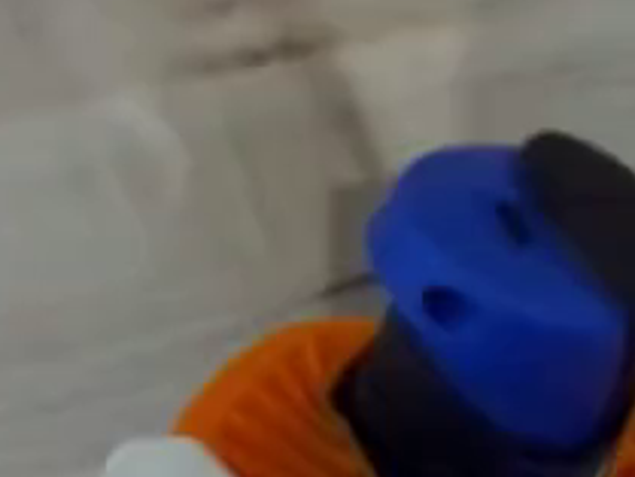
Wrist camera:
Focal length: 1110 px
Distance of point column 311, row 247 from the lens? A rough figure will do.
The depth is 31 cm.
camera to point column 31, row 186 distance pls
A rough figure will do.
The depth is 31 cm.
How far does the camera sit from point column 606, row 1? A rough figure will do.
Close to 29 cm.
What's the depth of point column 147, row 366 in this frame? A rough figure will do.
It's about 32 cm away.
